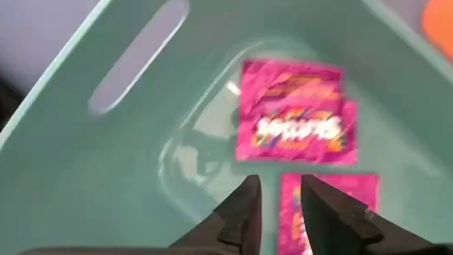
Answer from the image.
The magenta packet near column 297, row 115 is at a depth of 0.208 m.
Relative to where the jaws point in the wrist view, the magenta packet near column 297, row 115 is 0.002 m up.
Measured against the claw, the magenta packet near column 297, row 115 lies right.
